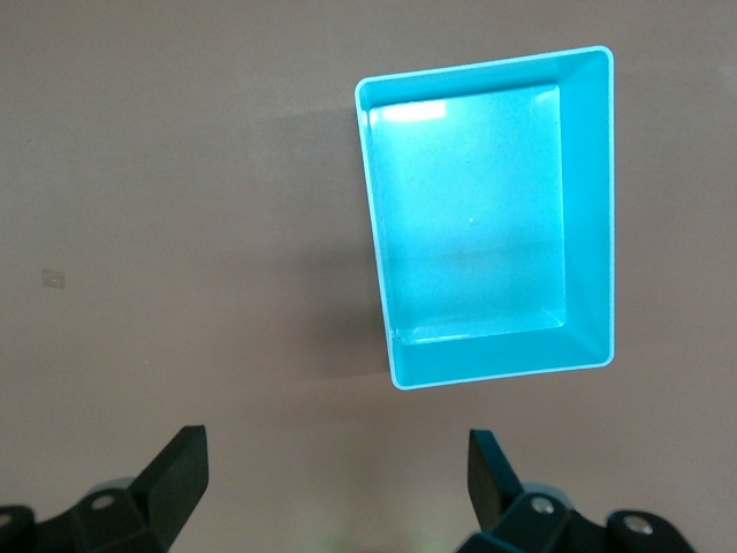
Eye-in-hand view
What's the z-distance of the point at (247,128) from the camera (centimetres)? 51.5
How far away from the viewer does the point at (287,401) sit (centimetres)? 60.2
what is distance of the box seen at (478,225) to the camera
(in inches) 21.2
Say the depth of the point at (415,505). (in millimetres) 642
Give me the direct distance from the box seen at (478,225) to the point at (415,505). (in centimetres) 41.1
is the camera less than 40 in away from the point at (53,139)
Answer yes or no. Yes
